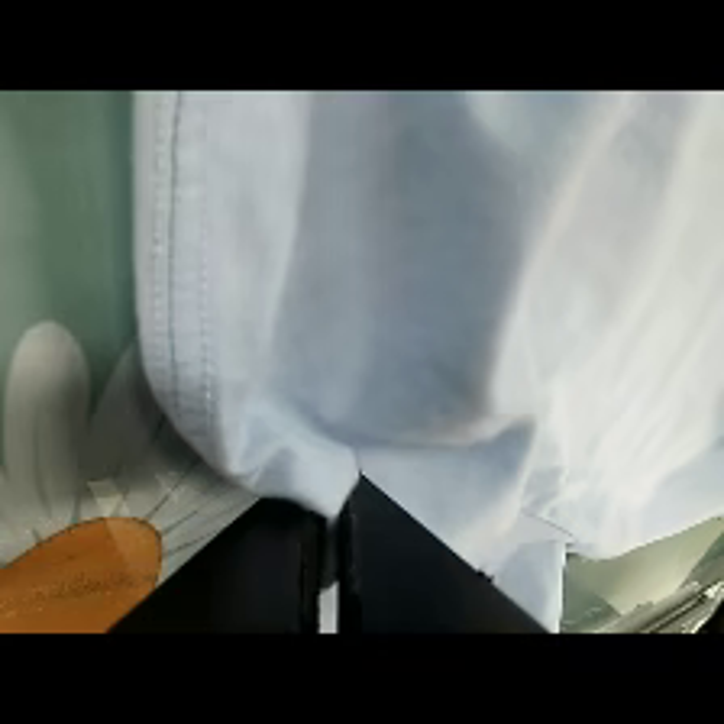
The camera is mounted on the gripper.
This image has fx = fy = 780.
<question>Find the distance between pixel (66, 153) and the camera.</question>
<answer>0.093 m.</answer>
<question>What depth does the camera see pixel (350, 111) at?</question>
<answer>0.116 m.</answer>
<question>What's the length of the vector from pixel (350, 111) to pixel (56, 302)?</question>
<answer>0.051 m.</answer>
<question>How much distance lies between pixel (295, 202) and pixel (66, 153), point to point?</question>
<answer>0.037 m.</answer>
